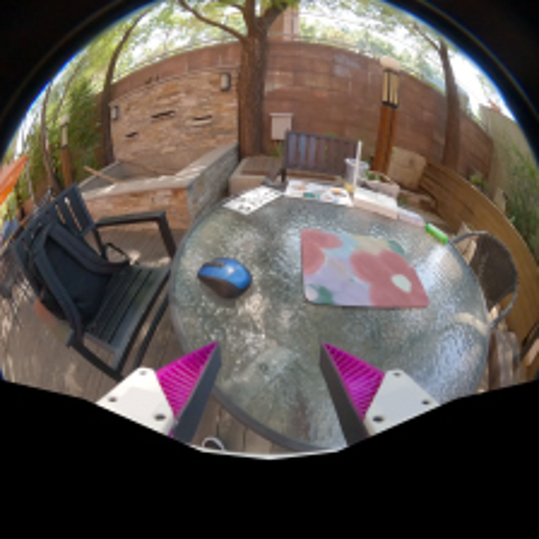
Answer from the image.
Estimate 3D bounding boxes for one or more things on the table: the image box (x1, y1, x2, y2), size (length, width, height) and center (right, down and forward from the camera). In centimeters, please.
- blue computer mouse: [197, 257, 253, 298]; [8.1, 5.0, 3.2]; [-7.1, 1.3, 32.7] cm

